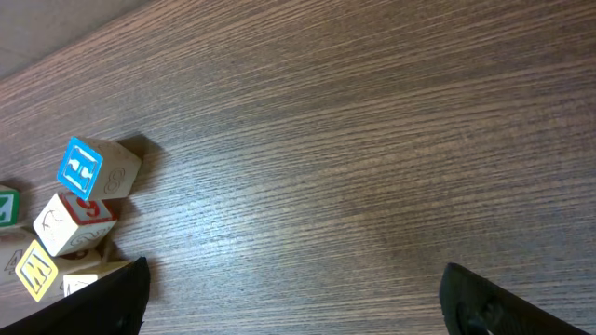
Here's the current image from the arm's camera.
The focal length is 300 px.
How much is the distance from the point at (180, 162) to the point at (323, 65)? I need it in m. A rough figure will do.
about 0.11 meters
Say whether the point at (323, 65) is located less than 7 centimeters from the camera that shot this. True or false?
false
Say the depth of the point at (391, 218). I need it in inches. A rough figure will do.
about 6 inches
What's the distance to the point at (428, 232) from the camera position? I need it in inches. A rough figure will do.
about 6 inches
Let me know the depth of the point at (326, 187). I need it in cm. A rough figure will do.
about 17 centimeters
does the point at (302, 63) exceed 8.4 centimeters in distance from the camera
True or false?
true
